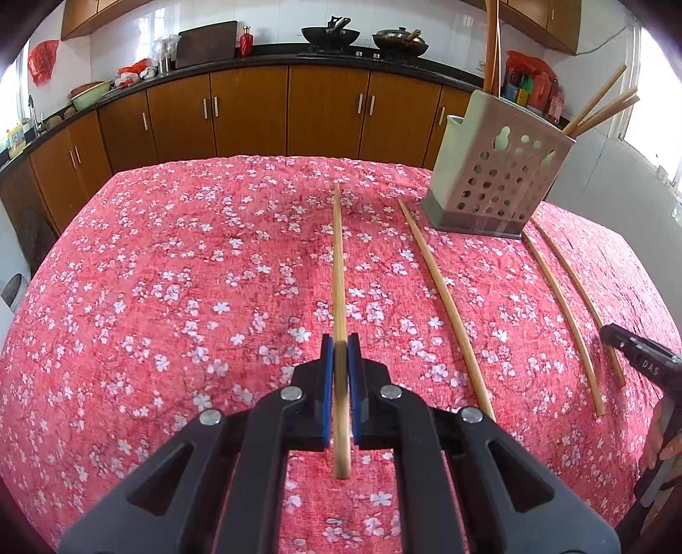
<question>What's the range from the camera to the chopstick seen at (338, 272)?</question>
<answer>0.161 m</answer>
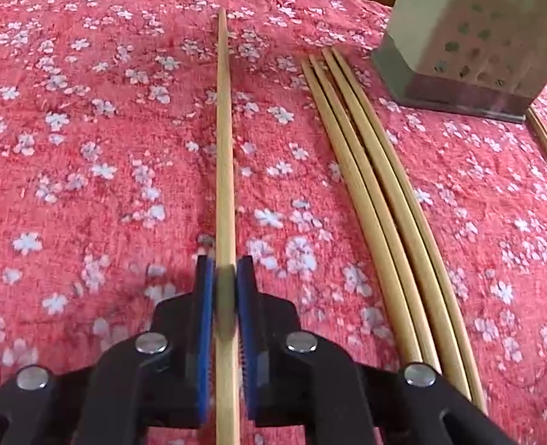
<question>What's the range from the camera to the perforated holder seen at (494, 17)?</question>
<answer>0.164 m</answer>
